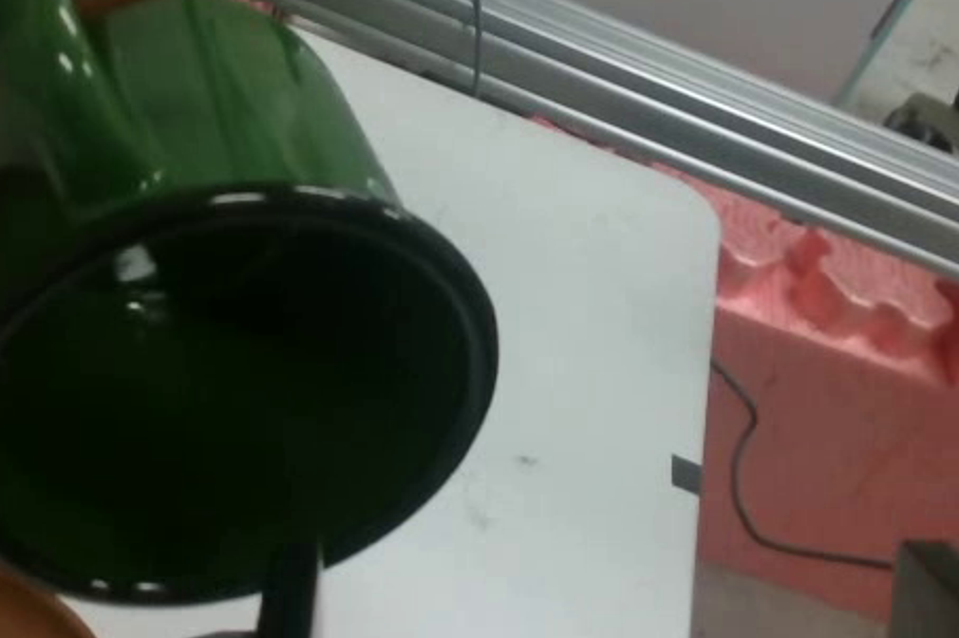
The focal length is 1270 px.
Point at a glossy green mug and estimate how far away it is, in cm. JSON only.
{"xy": [222, 360], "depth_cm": 25.1}
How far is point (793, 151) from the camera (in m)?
0.850
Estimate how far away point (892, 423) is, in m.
1.076
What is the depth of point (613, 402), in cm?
56.3
